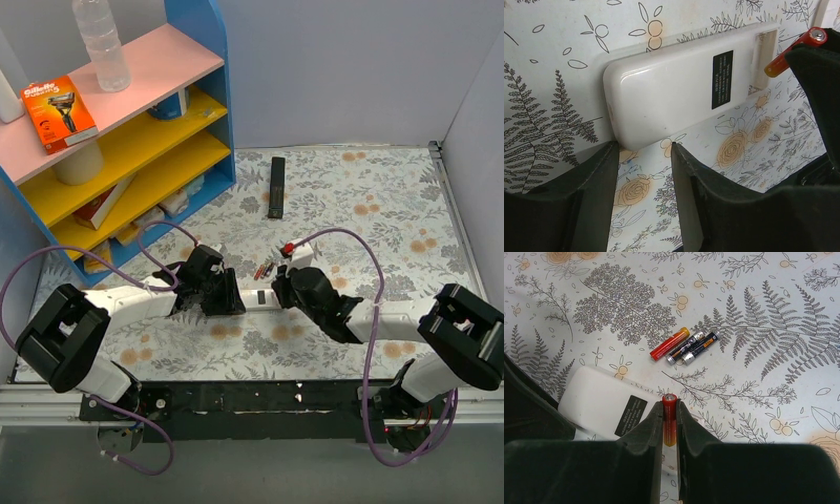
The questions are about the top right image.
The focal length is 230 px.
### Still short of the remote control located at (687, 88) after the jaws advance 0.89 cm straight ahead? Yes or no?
Yes

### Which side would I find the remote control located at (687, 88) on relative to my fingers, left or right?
Right

